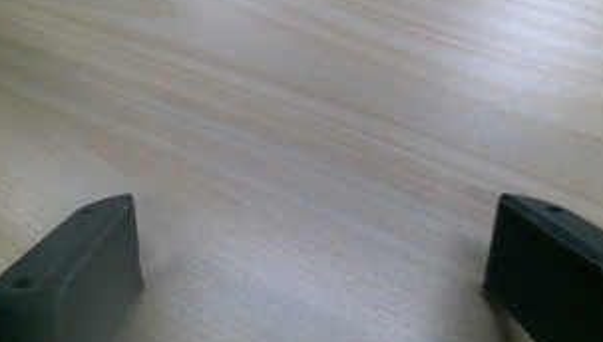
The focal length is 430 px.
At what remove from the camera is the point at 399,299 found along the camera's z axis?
0.330 ft

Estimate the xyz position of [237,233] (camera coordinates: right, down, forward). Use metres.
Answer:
(-0.016, 0.016, 0.107)

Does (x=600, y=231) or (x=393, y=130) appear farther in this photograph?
(x=393, y=130)

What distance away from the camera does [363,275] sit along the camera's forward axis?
0.338ft

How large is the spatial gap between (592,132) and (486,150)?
32mm

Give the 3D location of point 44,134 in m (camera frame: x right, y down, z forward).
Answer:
(-0.074, -0.011, 0.120)

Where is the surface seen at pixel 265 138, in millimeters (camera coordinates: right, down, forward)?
(-10, -9, 122)

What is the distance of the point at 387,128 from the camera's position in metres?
0.12

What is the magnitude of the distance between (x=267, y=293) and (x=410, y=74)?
80 millimetres

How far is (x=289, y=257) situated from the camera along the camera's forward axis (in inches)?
4.10

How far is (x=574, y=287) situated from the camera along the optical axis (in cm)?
7.1

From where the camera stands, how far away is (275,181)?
115 millimetres

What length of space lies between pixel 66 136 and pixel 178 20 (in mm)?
54

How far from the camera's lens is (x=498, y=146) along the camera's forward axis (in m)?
0.12

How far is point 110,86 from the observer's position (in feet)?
0.42

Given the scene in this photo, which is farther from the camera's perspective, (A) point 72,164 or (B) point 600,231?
(A) point 72,164

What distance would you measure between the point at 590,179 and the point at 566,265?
0.193 ft

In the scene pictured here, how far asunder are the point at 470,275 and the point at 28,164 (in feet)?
0.39

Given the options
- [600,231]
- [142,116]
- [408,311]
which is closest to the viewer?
[600,231]

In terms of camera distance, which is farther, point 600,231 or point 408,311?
point 408,311

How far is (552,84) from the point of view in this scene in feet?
0.45

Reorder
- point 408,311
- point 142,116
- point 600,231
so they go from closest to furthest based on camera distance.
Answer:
point 600,231 < point 408,311 < point 142,116
